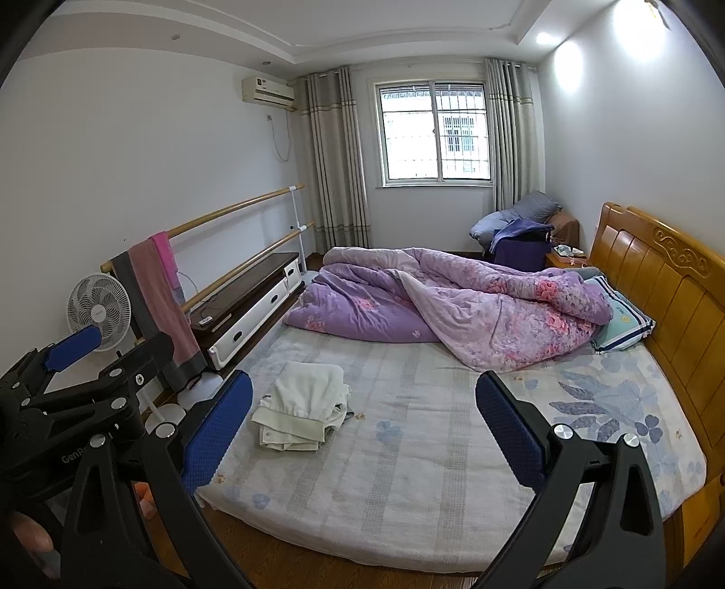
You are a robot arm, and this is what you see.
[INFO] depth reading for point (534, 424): 0.09 m
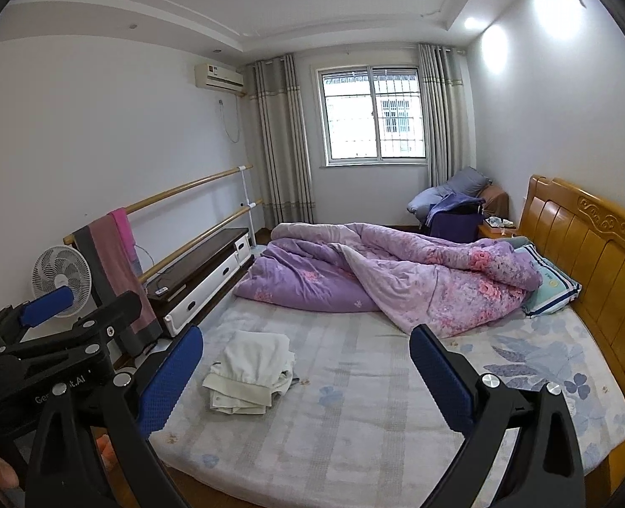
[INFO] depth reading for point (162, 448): 0.57 m
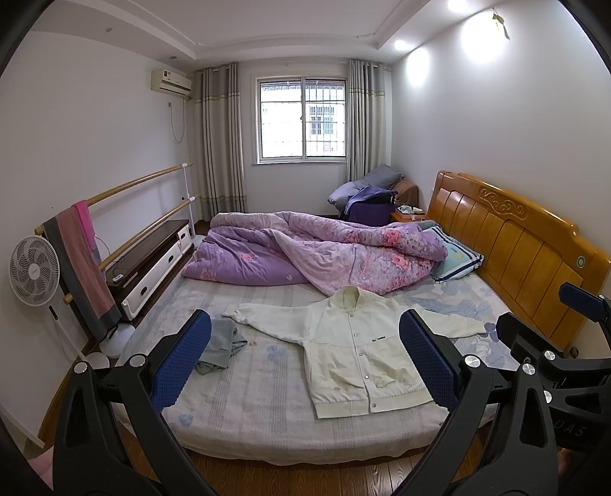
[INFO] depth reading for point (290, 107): 3.17 m
